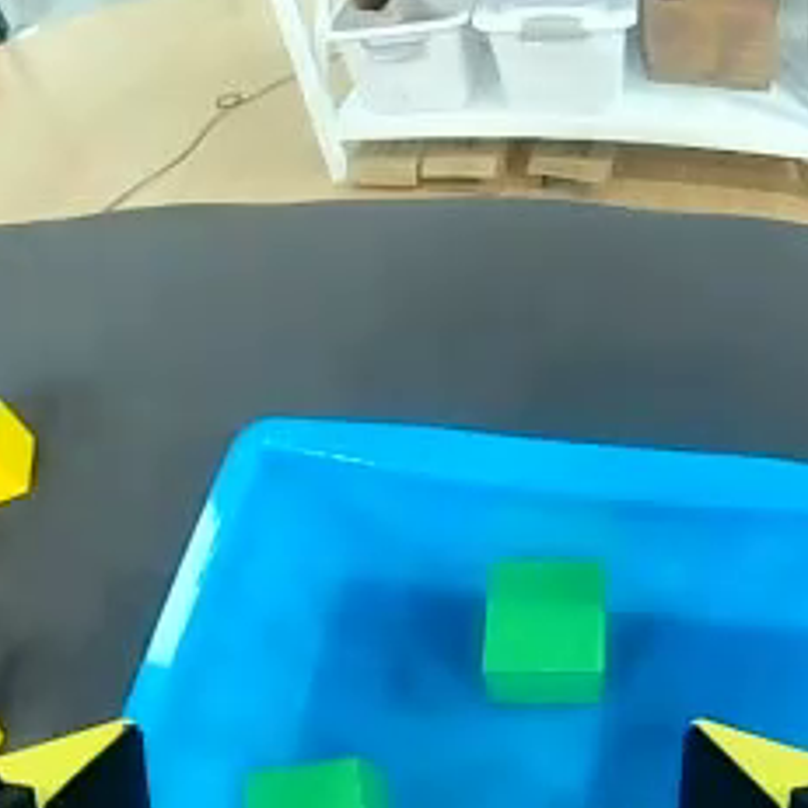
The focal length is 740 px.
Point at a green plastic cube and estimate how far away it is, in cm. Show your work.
Pixel: (543, 603)
Endpoints: (484, 633), (606, 633)
Apparent size = 606 − 484 = 122 px
True size ≈ 3.0 cm
Distance = focal length × true size / apparent size = 740 × 3.0 / 122 = 18.2 cm
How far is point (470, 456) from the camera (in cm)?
16.2
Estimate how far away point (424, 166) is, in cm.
148.4
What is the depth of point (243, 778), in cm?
17.8
